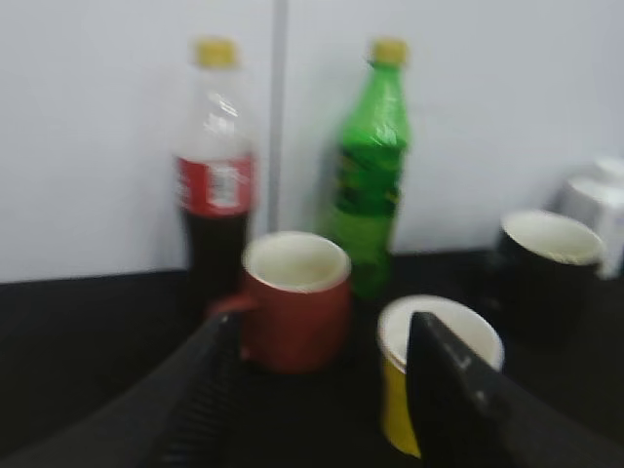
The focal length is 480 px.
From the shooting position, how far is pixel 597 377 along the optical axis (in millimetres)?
359

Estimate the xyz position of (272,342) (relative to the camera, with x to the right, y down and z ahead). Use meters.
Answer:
(-0.028, 0.088, 0.339)

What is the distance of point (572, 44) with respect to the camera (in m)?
0.436

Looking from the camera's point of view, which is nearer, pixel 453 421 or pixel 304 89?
pixel 453 421

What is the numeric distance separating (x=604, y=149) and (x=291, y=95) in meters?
0.337

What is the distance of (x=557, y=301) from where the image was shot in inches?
15.01

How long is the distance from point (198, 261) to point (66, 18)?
7.77 inches

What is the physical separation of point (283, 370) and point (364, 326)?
0.083 m

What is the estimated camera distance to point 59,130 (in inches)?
15.01

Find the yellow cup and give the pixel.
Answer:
(400,391)

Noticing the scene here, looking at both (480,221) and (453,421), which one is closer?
(453,421)

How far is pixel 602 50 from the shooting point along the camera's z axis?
446 mm

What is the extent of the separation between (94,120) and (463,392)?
0.377 m

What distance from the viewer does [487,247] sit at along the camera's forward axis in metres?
0.524

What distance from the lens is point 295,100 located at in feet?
1.336

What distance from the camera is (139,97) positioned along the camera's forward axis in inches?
14.99

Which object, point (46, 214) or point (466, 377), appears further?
point (46, 214)

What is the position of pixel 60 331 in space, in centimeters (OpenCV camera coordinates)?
(-19.5, 8.9, 37.6)
